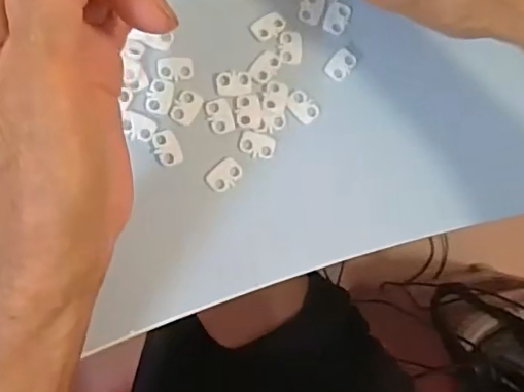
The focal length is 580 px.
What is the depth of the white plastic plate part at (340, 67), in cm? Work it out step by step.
Edge pixels: (351, 52), (330, 79)
Physical span: about 1.8 cm
Span in pixels = sqrt((351 - 330)^2 + (79 - 52)^2) = 34 px
Distance = focal length * physical span / span in pixels = 580 * 1.8 / 34 = 30.7 cm
